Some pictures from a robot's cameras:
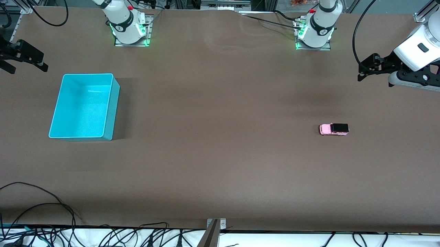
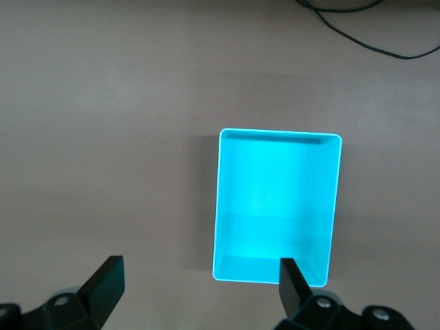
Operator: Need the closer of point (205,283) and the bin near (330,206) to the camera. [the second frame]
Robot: bin near (330,206)
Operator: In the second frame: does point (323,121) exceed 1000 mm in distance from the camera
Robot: No
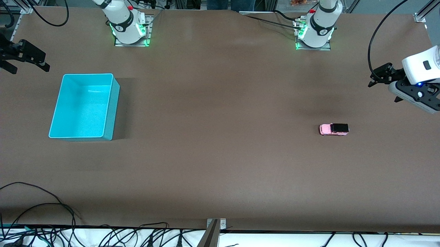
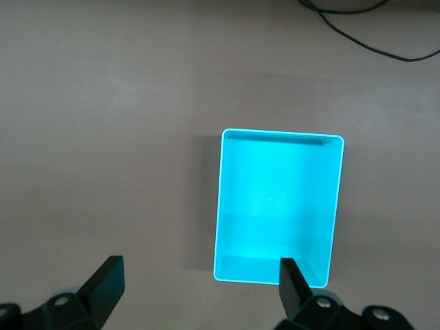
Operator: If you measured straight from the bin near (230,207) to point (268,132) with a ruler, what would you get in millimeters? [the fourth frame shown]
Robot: 217
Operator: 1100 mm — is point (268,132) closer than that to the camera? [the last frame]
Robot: Yes
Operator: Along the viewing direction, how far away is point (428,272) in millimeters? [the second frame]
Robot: 638
